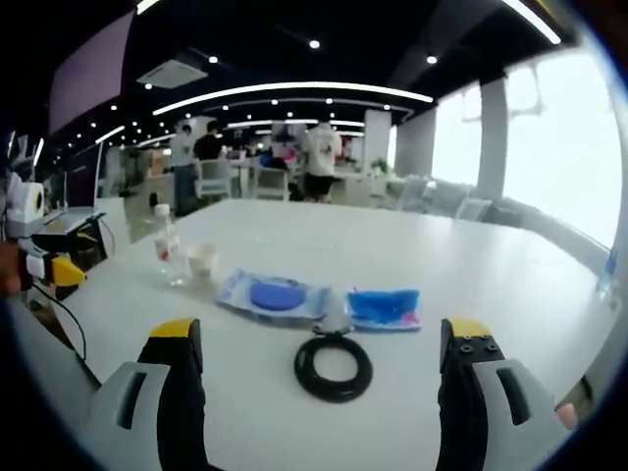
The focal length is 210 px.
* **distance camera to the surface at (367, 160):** 209 inches
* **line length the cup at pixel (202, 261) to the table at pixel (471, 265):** 29 inches
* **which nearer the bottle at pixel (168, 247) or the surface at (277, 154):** the bottle at pixel (168, 247)
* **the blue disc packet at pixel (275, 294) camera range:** 15 inches
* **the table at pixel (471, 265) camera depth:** 21 inches
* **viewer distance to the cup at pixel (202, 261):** 14 inches
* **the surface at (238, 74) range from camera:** 116 inches
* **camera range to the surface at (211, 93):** 135 inches
